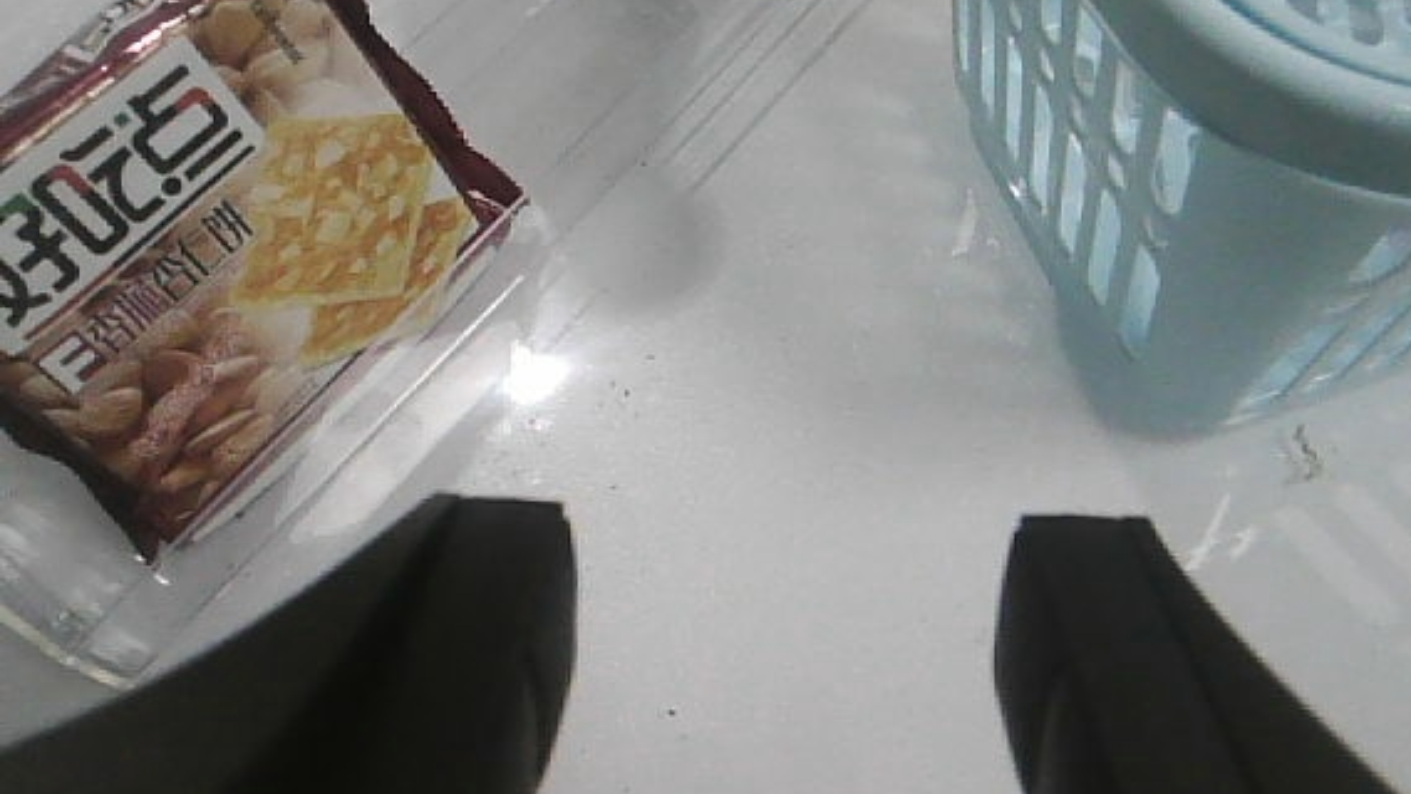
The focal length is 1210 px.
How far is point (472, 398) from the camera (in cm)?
38.1
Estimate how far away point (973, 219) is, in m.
0.408
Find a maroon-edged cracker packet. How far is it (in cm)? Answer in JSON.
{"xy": [244, 202], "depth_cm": 31.8}
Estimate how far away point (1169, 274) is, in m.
0.299
